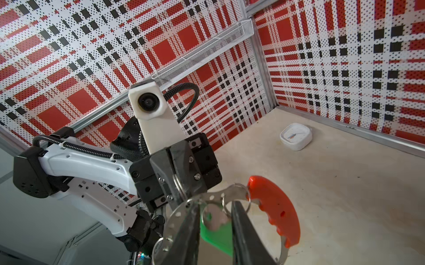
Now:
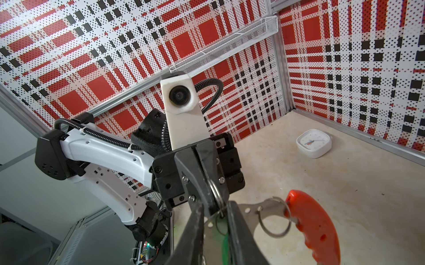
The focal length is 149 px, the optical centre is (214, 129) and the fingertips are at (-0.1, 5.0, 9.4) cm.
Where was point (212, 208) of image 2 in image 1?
[178, 199]
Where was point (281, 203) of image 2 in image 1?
[243, 188]
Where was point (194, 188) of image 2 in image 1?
[167, 186]
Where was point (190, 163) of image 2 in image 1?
[163, 164]
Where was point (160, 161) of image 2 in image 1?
[137, 166]
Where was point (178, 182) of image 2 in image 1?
[157, 184]
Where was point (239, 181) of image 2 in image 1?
[216, 176]
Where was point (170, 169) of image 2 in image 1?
[147, 172]
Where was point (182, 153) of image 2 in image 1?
[156, 155]
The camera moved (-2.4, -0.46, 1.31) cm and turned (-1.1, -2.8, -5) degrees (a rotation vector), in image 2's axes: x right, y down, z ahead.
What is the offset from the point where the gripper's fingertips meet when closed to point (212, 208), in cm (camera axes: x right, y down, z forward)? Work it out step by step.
Same point in image 1: (178, 199)
Lens distortion: small
Without the rotation = (178, 199) rotated by (1.1, 2.8, 5) degrees = (180, 192)
Parallax in x = 180 - 212 = -32 px
Pixels from centre = 180 - 214 = -34 px
Depth = (focal length * move right - pixels from centre * move ahead) / parallax = (149 * (-2.4) - (-34) * 1.31) / (-32) = (-357.6 - (-44.54)) / (-32) = -313.06 / (-32) = 9.8 cm
Right of the camera: about -0.2 cm
Down from the camera: about 4.9 cm
Offset = (right, down, depth) - fingertips = (-0.2, 4.9, 9.8) - (-0.1, 5.0, 9.4) = (-0.1, -0.1, 0.4) cm
If I closed now, would that point be between the fingertips? yes
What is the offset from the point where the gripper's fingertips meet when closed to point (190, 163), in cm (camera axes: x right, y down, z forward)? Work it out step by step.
Same point in image 1: (163, 164)
Lens distortion: small
Without the rotation = (163, 164) rotated by (1.1, 2.8, 5) degrees = (169, 156)
Parallax in x = 169 - 190 = -21 px
Pixels from centre = 169 - 214 = -45 px
Depth = (focal length * move right - pixels from centre * move ahead) / parallax = (149 * (-2.4) - (-45) * 1.31) / (-21) = (-357.6 - (-58.95)) / (-21) = -298.65 / (-21) = 14.2 cm
Right of the camera = (x - centre x) * depth / focal length = (190 - 214) * 14.2 / 149 = -2.3 cm
Down from the camera = (y - centre y) * depth / focal length = (163 - 129) * 14.2 / 149 = 3.2 cm
Offset = (right, down, depth) - fingertips = (-2.3, 3.2, 14.2) - (-0.1, 5.0, 9.4) = (-2.2, -1.8, 4.8) cm
If I closed now, would that point be between the fingertips? no
